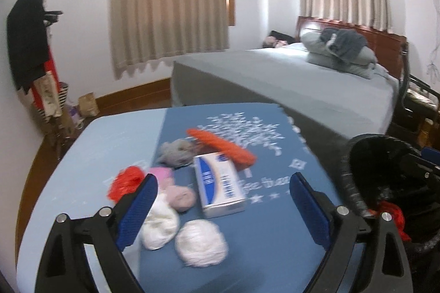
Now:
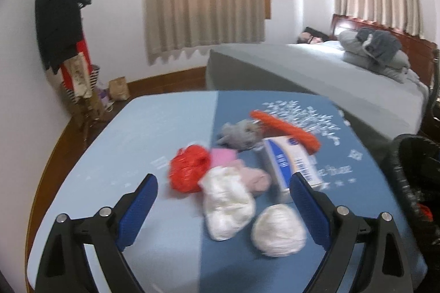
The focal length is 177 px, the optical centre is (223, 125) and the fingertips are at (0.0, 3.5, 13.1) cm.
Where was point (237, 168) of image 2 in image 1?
[164, 186]
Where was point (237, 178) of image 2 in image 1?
[163, 196]
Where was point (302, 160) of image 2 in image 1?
[228, 176]
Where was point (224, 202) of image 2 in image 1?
[150, 217]
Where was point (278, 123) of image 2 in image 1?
[212, 139]
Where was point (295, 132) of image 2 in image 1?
[226, 148]
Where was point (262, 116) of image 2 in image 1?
[197, 134]
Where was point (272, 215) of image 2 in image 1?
[187, 229]
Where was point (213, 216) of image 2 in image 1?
[144, 228]
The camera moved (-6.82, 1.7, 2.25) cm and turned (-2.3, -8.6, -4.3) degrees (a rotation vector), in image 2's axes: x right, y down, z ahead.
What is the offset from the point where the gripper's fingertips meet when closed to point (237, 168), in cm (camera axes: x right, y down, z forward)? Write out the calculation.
Same point in image 1: (164, 186)
Lens distortion: too large to triangulate
Estimated depth ≈ 21.3 cm
Right of the camera = (x − centre x) × depth ÷ focal length = (237 − 223) × 21.3 ÷ 177 = 1.7 cm
Down from the camera = (y − centre y) × depth ÷ focal length = (168 − 125) × 21.3 ÷ 177 = 5.2 cm
Offset = (right, down, depth) − fingertips = (1.7, 5.2, 21.3) − (0.0, 3.5, 13.1) = (1.7, 1.7, 8.2) cm
Between the fingers? no
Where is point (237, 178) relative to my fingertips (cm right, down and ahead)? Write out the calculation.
Same point in image 1: (163, 196)
Lens distortion: too large to triangulate
Estimated depth ≈ 18.1 cm
Right of the camera ≈ 1.5 cm
Down from the camera ≈ 5.6 cm
Offset = (right, down, depth) − fingertips = (1.5, 5.6, 18.1) − (0.0, 3.5, 13.1) = (1.5, 2.1, 5.0) cm
Between the fingers? no
